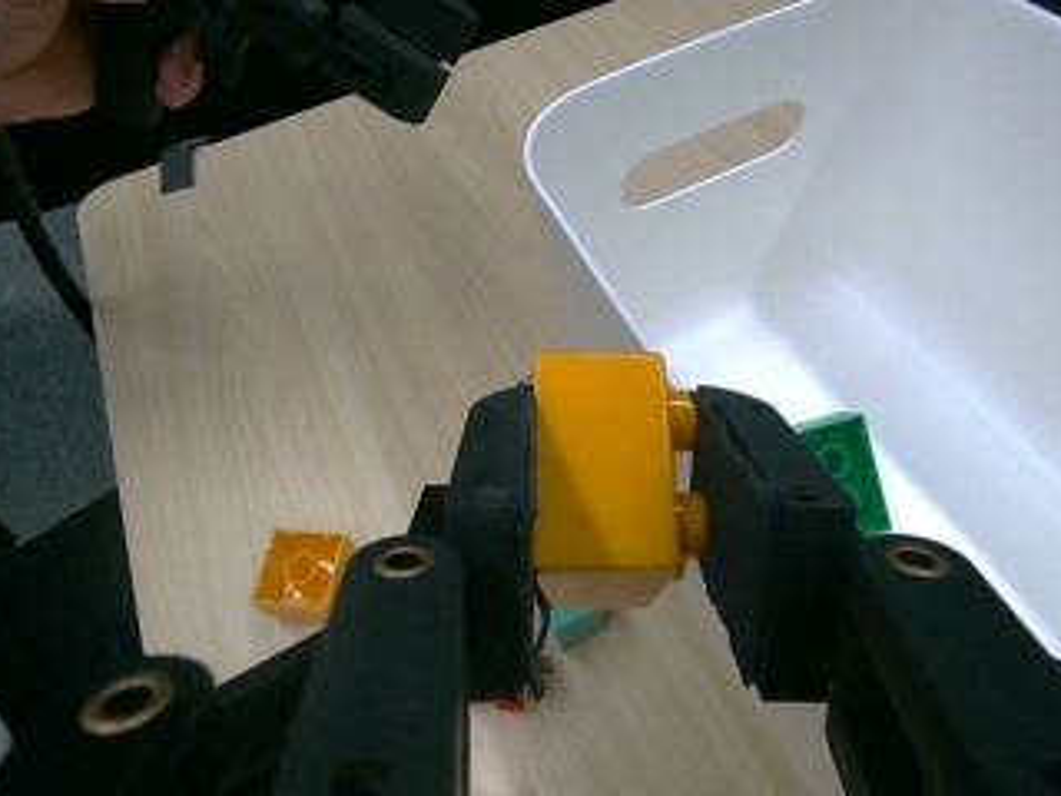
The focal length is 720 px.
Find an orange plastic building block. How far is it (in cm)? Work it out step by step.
Pixel: (306, 555)
Edge pixels: (287, 620), (317, 531)
Size in the image = √((317 - 287)² + (620 - 531)²) = 94 px
True size ≈ 3.6 cm
Distance = focal length × true size / size in the image = 720 × 3.6 / 94 = 27.6 cm
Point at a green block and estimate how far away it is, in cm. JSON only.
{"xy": [833, 436], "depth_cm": 27.8}
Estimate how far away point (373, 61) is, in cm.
24.2
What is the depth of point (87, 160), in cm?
118.1
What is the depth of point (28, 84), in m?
0.255
